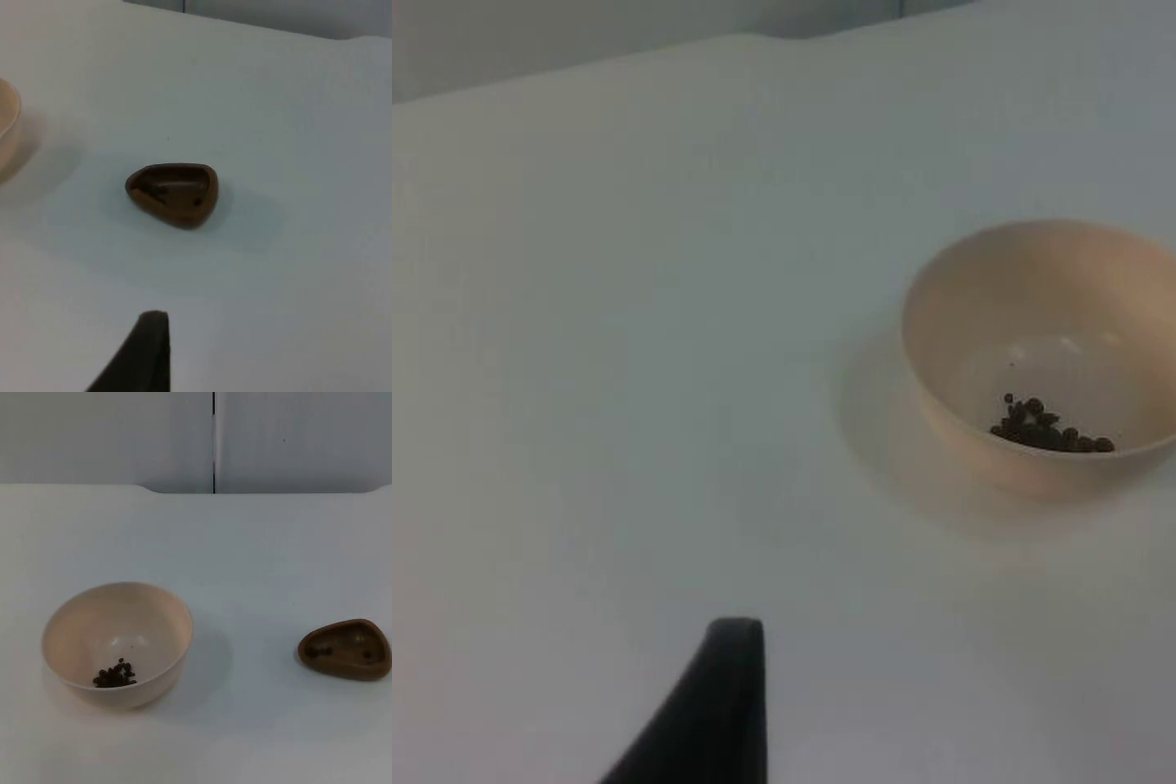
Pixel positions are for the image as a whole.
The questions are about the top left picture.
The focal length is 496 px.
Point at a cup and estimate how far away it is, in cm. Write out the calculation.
Position in the image: (173, 194)
Edge pixels: (128, 196), (218, 196)
Span in pixels = 218 - 128 = 90 px
True span ≈ 8.9 cm
Depth = focal length · true span / span in pixels = 496 · 8.9 / 90 = 49.0 cm
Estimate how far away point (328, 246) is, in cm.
46.8
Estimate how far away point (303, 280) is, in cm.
44.4
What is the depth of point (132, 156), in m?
0.555
